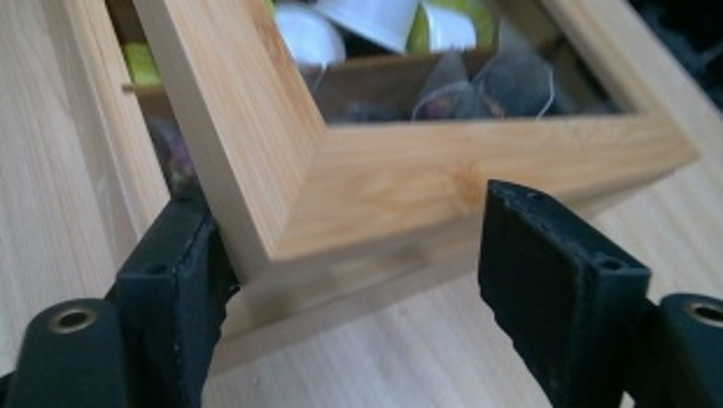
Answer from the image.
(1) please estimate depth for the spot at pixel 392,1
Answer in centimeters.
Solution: 22.2 cm.
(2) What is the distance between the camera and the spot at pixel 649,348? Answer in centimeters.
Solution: 7.2 cm.
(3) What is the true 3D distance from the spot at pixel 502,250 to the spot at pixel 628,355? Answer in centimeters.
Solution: 2.6 cm.
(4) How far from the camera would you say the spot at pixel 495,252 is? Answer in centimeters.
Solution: 9.7 cm.
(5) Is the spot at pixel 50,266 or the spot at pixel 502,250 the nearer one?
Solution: The spot at pixel 502,250.
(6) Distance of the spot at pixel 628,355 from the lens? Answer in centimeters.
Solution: 7.6 cm.
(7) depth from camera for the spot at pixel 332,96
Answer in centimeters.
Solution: 19.7 cm.
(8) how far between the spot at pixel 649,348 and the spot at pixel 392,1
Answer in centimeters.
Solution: 18.6 cm.
